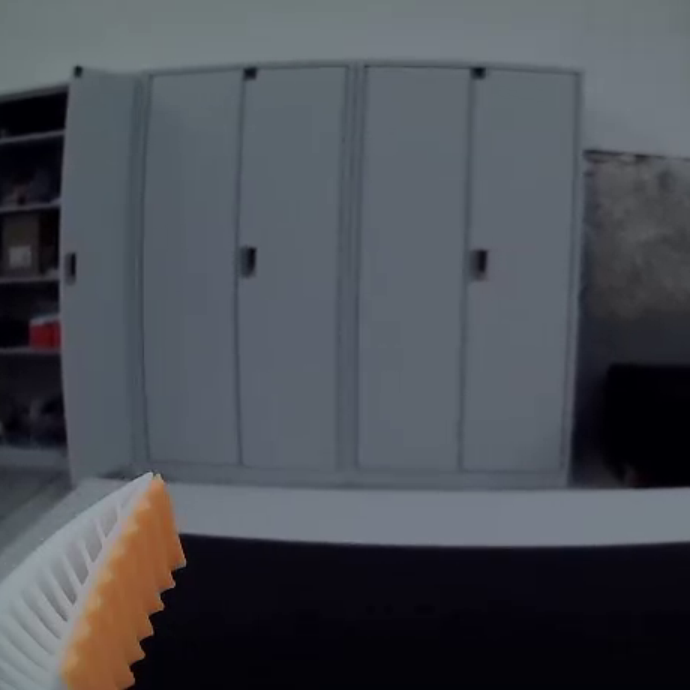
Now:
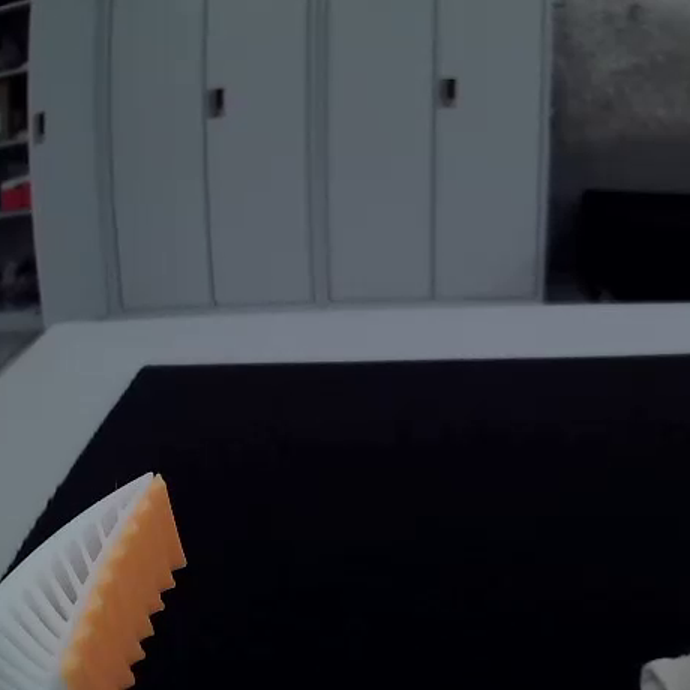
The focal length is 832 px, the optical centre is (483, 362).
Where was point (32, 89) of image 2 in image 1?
[64, 227]
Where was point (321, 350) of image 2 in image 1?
[351, 531]
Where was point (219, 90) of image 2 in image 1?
[252, 249]
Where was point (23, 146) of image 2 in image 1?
[53, 284]
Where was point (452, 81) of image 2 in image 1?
[483, 253]
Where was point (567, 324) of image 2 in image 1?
[591, 511]
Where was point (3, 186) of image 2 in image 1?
[33, 322]
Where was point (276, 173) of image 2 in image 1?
[306, 338]
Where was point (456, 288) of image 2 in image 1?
[483, 462]
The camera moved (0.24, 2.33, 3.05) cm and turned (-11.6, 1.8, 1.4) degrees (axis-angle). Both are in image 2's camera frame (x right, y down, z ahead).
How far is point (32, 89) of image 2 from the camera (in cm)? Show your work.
Match in image 1: (64, 227)
Lens distortion: too large to triangulate
Estimated depth ≈ 269.5 cm
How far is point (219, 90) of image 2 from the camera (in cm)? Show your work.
Match in image 1: (252, 249)
Lens distortion: too large to triangulate
Estimated depth ≈ 322.9 cm
